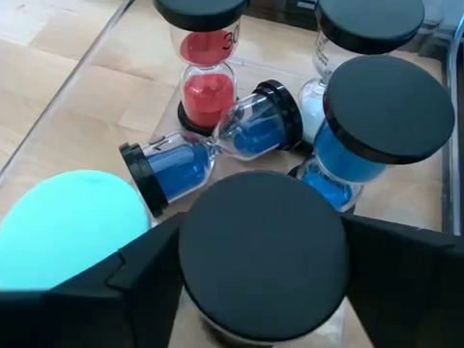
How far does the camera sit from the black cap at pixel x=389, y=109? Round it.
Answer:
It's 11 cm away.
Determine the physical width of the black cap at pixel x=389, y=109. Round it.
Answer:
That'd be about 5 cm.
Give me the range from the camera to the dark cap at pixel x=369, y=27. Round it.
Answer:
Approximately 13 cm.
